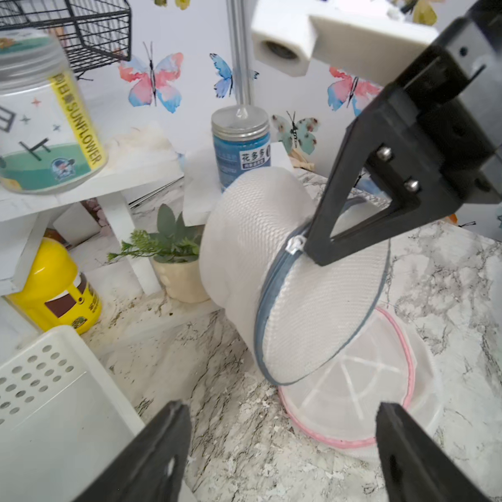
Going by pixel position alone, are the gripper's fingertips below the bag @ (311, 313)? yes
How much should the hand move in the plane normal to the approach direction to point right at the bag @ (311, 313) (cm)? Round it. 2 cm to the right, 3 cm down
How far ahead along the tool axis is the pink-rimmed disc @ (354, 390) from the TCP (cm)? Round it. 15 cm
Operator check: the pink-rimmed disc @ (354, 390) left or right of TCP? right
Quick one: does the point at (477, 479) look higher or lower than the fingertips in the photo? lower
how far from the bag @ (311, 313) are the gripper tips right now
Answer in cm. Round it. 10 cm
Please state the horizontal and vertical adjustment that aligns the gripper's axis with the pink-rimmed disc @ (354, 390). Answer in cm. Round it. 8 cm to the right, 17 cm down
